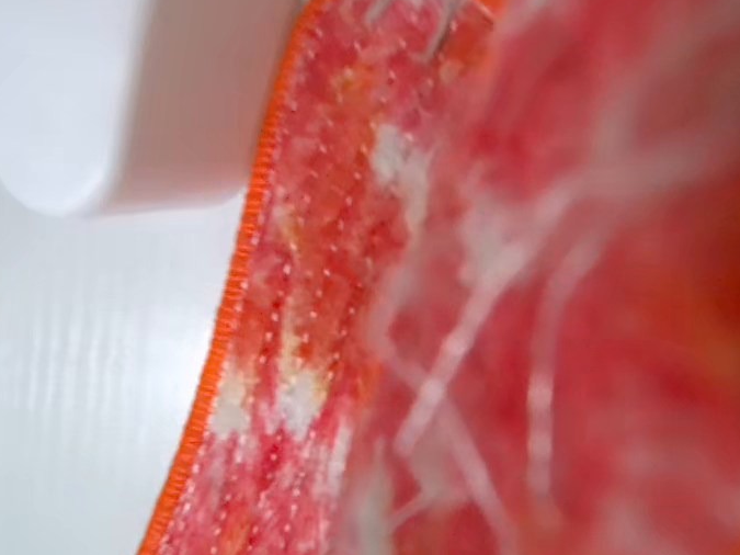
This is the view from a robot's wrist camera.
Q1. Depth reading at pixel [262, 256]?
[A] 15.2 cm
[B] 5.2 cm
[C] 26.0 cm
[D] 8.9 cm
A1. A

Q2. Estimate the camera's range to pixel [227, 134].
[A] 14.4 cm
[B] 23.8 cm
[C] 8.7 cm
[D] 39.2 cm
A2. A

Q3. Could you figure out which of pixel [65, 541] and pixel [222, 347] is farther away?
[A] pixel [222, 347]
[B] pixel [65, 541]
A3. B

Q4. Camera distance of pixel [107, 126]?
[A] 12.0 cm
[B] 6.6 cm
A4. A

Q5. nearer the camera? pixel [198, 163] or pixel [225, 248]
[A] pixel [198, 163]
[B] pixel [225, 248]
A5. A

